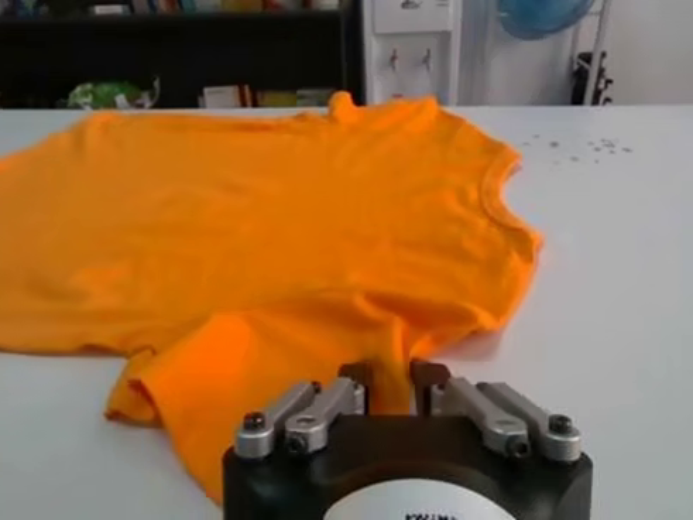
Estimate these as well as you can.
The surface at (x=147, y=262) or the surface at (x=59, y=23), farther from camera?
That's the surface at (x=59, y=23).
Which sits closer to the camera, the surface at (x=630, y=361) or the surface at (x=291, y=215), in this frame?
Should be the surface at (x=630, y=361).
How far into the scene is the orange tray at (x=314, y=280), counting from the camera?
I don't see an orange tray.
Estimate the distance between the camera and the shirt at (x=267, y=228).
Roughly 37.0 centimetres.
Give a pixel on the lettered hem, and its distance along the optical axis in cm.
No lettered hem in view, so I can't say.
